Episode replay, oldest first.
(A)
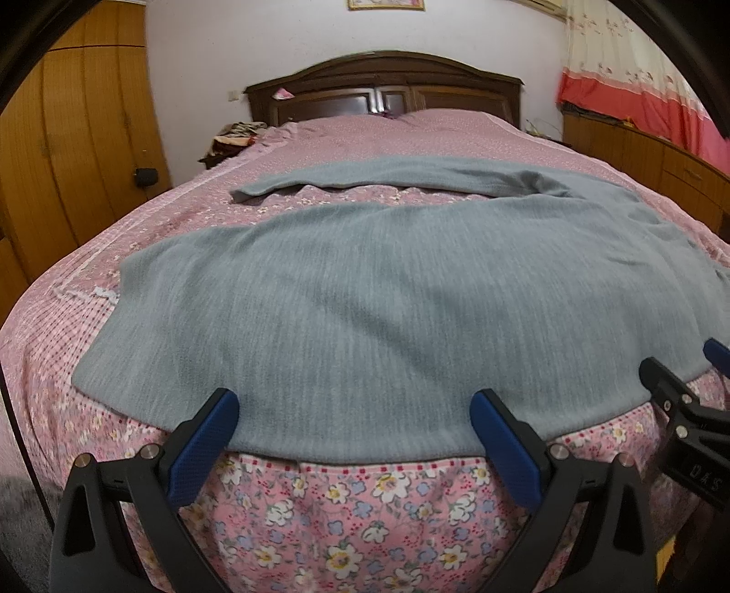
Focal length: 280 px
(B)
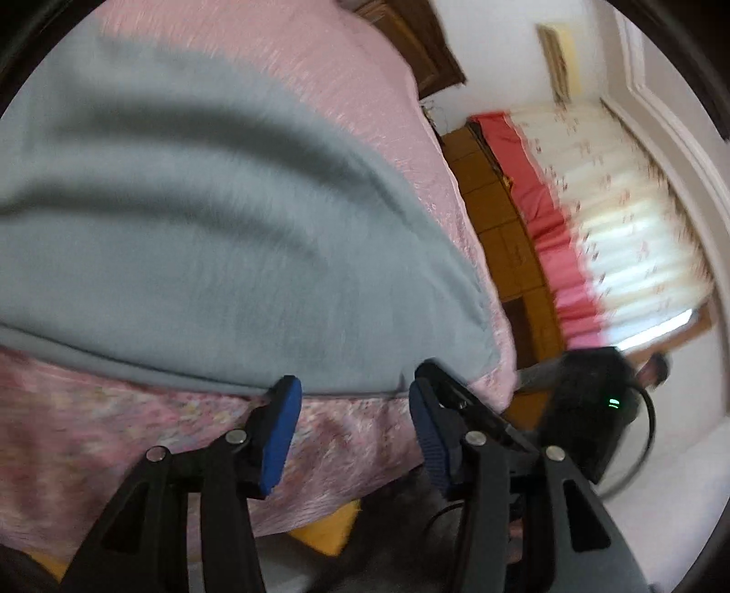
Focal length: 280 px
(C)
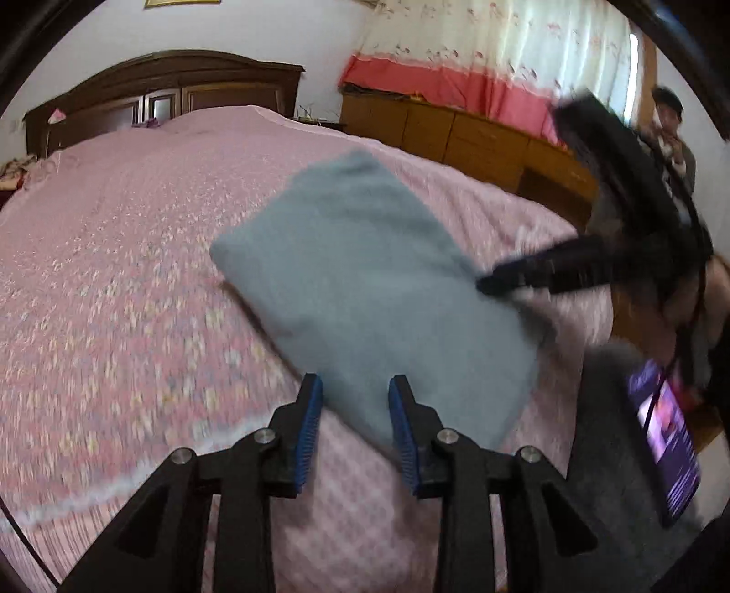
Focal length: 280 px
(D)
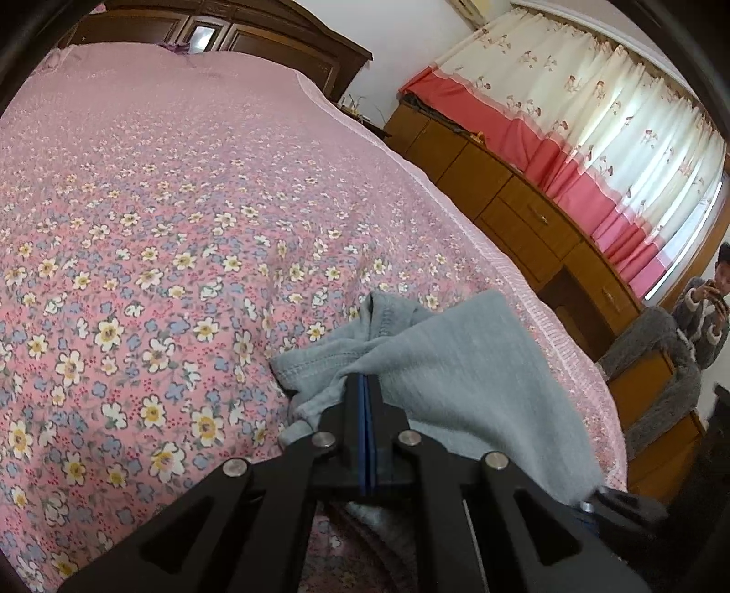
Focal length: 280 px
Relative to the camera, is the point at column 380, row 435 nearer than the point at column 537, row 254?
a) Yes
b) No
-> a)
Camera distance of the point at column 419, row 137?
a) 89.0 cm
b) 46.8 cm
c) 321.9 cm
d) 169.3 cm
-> d)
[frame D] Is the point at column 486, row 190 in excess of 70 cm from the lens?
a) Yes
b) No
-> a)
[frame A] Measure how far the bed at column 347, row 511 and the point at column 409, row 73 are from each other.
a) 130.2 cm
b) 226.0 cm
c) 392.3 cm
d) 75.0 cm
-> b)
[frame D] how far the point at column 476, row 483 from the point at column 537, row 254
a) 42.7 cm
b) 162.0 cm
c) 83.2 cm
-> b)
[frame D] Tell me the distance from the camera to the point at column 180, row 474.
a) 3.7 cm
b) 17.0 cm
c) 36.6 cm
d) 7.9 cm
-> d)
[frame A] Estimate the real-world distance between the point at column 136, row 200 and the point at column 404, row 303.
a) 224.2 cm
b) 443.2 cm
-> a)
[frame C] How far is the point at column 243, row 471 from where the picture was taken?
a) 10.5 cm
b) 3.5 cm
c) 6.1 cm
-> c)
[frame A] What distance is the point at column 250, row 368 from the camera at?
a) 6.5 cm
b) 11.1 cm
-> b)
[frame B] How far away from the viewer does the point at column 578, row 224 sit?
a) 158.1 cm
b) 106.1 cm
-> a)
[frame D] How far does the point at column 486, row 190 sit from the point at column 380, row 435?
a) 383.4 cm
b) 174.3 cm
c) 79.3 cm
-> b)
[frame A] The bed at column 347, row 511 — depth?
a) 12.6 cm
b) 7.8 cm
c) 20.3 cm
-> b)
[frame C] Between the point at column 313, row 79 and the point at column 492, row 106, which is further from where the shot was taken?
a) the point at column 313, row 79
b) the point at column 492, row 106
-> a)
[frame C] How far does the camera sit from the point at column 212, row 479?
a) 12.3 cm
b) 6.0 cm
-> b)
